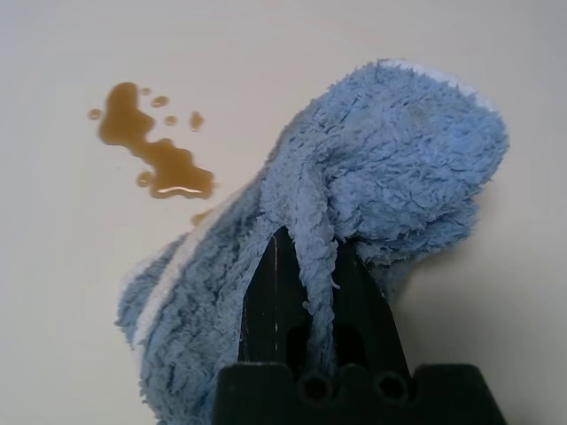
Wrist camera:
**Question:** Check whether the distance from the camera to the spot at pixel [256, 382] is below 4 centimetres. (Y/N)
**Answer:** N

**Question:** The spot at pixel [329, 271] is how far from the camera? Answer in a sentence.
**Answer:** Its depth is about 9.6 centimetres.

**Question:** Checking: how far is the spot at pixel [304, 145] from my camera right now? Answer in a sentence.
**Answer:** The camera is 11.0 centimetres from the spot at pixel [304, 145].

**Question:** Are the camera and the spot at pixel [309, 283] separated by more than 4.8 centimetres? (Y/N)
**Answer:** Y

**Question:** Let me check the distance from the spot at pixel [304, 145] to the spot at pixel [380, 230]. Tell me briefly.
**Answer:** 3.8 centimetres

**Question:** Tell me how far it is between the spot at pixel [256, 382] and the spot at pixel [329, 271]. Tell me briefly.
**Answer:** About 4.1 centimetres.

